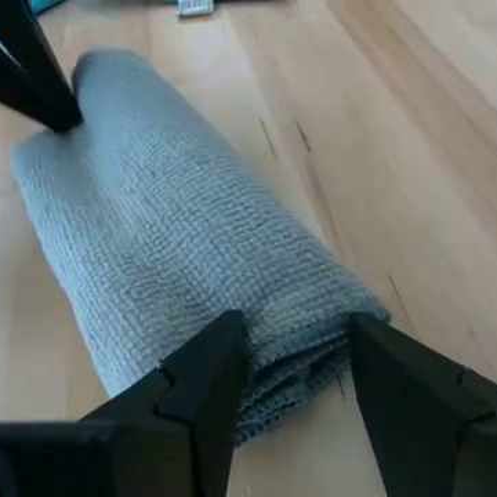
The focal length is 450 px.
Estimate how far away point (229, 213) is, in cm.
11.9
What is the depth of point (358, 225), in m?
0.14
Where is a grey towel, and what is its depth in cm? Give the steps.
Pixel: (174, 242)
Endpoints: (84, 336), (255, 173)
Size in the image = sqrt((255 - 84)**2 + (336 - 173)**2) = 236 px
Physical size ~ 6.5 cm
Depth = focal length * physical size / size in the image = 450 * 6.5 / 236 = 12.4 cm
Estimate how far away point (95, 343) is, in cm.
11.4
